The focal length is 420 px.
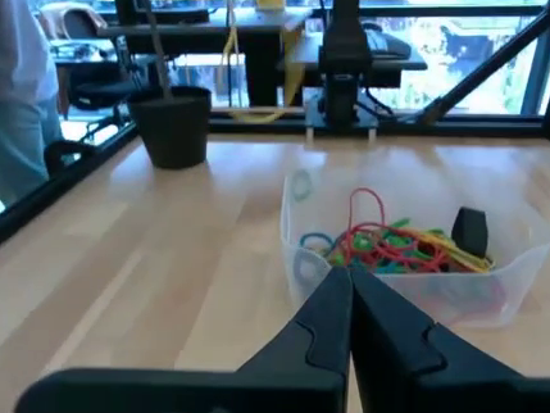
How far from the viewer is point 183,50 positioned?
1.122m

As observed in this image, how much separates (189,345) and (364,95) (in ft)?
2.010

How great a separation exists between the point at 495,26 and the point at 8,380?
294.9 cm

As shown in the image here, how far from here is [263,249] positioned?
1.381ft

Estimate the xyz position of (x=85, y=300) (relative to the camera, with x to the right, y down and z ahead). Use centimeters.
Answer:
(-16.3, 8.1, 36.3)

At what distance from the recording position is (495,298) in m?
0.294

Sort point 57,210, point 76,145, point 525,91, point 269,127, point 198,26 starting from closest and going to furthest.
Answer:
1. point 57,210
2. point 76,145
3. point 269,127
4. point 198,26
5. point 525,91

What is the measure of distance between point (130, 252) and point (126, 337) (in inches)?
4.81

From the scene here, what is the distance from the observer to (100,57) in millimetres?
2237

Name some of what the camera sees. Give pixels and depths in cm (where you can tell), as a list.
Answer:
- bin [423, 266]
- small black block [471, 227]: 36.7 cm

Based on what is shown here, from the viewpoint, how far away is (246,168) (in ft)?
1.980

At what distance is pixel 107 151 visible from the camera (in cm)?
65.9

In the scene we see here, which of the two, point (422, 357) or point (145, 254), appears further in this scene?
point (145, 254)

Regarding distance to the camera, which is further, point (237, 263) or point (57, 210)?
point (57, 210)

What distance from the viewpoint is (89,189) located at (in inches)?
22.22

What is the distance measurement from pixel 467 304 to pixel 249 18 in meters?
1.073

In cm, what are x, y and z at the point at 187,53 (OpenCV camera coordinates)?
(-23.1, -40.8, 112.8)

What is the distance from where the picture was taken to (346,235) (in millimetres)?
386
